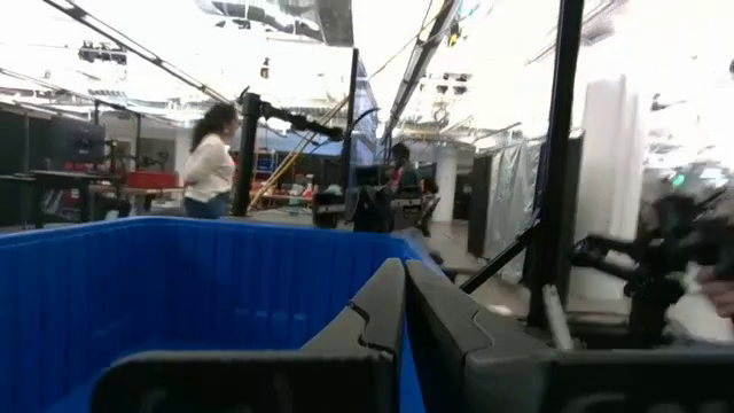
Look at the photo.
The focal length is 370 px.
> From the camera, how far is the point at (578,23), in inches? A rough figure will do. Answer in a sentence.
From where the picture was taken, the point at (578,23) is about 26 in away.
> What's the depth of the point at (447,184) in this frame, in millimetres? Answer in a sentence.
In camera coordinates, the point at (447,184) has a depth of 5021 mm.
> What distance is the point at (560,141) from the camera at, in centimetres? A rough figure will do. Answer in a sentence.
The distance from the camera to the point at (560,141) is 70 cm.
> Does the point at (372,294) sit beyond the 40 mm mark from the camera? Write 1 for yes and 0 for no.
1
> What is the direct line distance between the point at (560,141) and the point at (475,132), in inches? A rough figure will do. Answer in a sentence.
Going straight from the point at (560,141) to the point at (475,132) covers 176 in.
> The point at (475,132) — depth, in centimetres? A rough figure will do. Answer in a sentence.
In camera coordinates, the point at (475,132) has a depth of 496 cm.
